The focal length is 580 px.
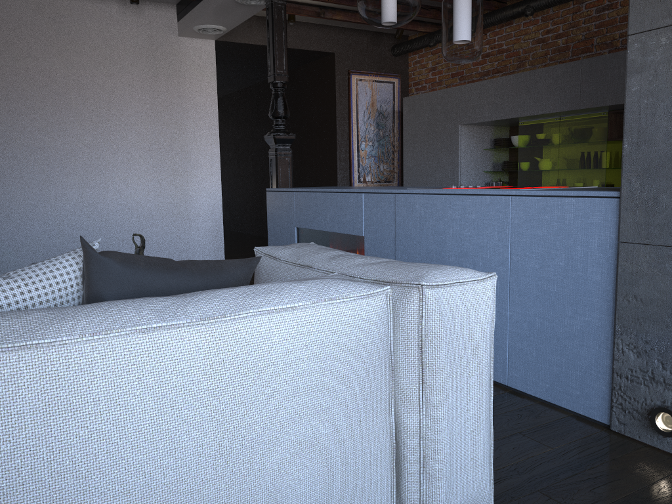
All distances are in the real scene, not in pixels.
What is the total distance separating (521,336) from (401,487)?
3.64 feet

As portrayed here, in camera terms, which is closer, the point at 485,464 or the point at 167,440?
the point at 167,440

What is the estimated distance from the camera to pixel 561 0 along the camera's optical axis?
17.2 feet

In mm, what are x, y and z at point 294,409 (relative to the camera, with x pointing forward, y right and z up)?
(1223, -88, -322)

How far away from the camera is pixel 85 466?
1.02 metres

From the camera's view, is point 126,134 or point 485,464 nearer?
point 485,464

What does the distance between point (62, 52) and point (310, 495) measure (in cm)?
558

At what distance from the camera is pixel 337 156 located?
721 centimetres

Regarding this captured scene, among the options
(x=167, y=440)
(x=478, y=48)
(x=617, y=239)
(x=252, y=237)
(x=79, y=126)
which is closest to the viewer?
(x=167, y=440)

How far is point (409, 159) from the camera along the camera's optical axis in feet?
21.7

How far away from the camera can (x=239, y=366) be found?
3.83ft

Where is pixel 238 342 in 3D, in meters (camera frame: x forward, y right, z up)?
(1.17, -0.20, -0.17)

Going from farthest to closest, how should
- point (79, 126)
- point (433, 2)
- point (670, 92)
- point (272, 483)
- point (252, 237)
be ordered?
point (252, 237) > point (433, 2) > point (79, 126) > point (670, 92) > point (272, 483)

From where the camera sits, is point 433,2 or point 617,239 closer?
point 617,239

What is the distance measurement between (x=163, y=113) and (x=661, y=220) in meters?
5.30

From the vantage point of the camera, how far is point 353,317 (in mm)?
1317

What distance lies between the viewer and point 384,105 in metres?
7.42

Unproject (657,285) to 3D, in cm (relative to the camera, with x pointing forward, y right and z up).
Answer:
(186, 103, -10)

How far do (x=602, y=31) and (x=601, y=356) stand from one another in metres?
4.18

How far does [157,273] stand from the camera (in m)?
1.38

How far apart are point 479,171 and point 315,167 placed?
2430mm

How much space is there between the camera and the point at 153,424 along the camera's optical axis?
3.53 feet

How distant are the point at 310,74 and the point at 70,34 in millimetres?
3014
